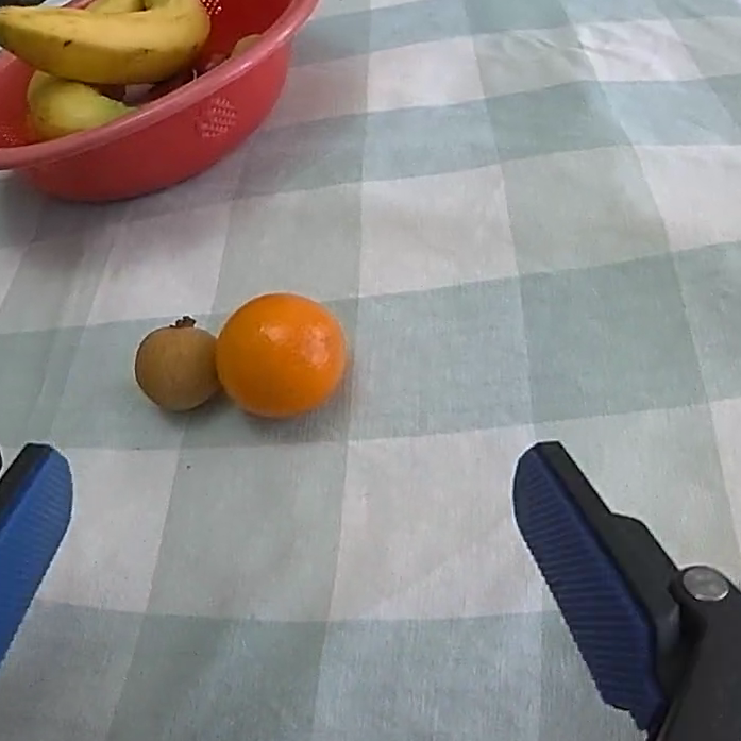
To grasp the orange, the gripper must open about 1.5 inches.
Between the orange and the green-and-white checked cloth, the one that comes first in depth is the orange.
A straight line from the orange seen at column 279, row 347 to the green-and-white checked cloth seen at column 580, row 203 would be 4.7 inches long.
